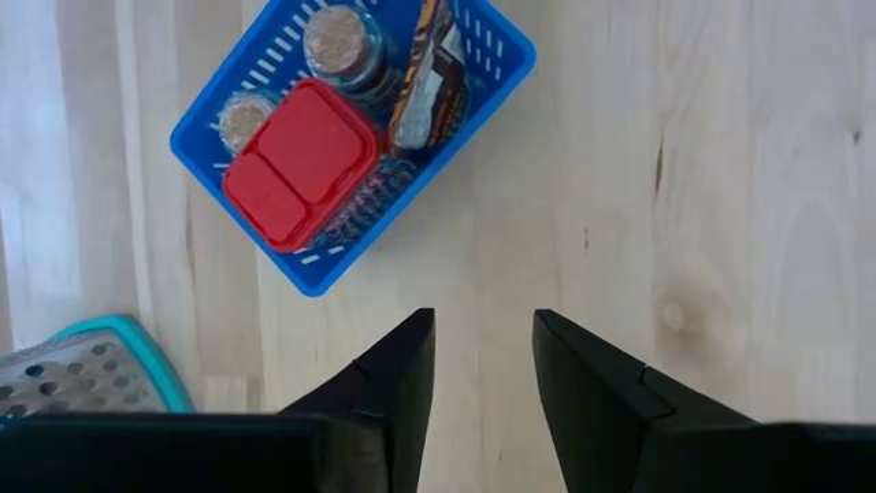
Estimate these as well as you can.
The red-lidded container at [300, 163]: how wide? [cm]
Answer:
6.5 cm
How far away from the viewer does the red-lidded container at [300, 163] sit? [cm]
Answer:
17.9 cm
